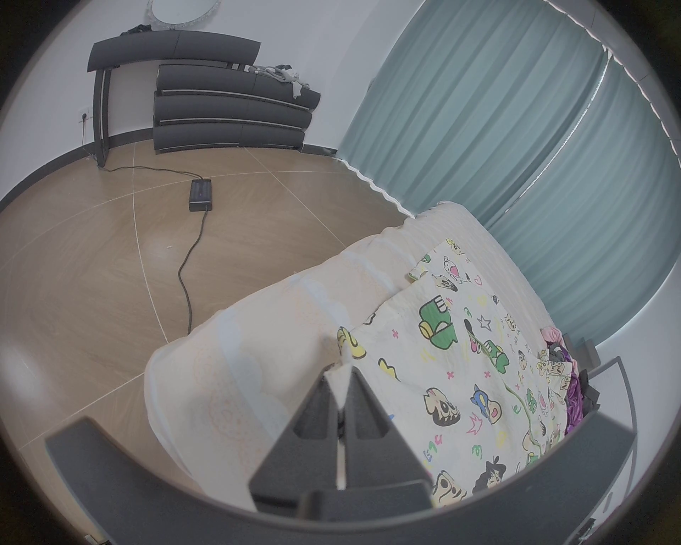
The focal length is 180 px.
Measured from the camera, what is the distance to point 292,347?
0.110 metres

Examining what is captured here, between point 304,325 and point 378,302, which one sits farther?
point 378,302

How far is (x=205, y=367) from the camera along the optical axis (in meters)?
0.083

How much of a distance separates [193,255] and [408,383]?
704 mm

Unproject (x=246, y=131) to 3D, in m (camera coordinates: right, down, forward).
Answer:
(-0.672, -1.015, 1.032)

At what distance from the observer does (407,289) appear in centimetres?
16.3

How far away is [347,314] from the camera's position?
144 mm

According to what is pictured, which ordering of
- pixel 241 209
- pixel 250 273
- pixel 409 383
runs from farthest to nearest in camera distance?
pixel 241 209 > pixel 250 273 > pixel 409 383

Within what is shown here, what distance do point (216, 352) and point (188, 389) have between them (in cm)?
2.8

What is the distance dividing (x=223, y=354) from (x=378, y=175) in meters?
1.941

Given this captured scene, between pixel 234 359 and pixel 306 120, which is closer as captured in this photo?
pixel 234 359

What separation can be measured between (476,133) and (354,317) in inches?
69.07

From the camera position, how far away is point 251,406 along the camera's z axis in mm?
77

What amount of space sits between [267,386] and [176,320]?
521 mm

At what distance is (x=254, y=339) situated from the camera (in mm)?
105

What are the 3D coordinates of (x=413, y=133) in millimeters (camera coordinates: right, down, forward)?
(637, -1216, 1301)

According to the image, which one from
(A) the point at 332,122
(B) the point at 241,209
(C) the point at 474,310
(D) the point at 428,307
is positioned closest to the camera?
(D) the point at 428,307

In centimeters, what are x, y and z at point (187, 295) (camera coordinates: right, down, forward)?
(-45.3, 6.8, 44.9)

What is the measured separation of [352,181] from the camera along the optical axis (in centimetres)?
155.6

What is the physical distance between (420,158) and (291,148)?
1.159 metres

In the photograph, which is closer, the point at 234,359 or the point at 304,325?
the point at 234,359

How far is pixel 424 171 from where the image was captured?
4.587 feet

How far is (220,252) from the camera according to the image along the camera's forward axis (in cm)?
58.8
